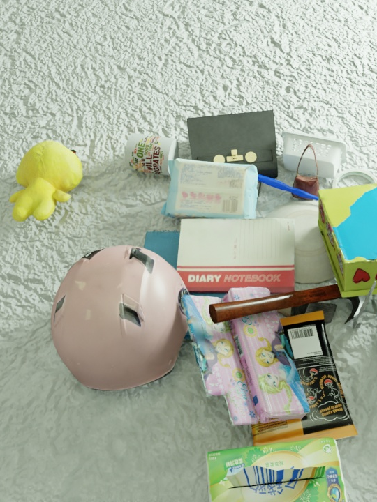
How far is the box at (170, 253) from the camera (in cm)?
115.0
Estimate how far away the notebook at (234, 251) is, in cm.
114.0
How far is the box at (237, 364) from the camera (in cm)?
99.7
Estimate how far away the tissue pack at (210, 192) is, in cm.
121.8
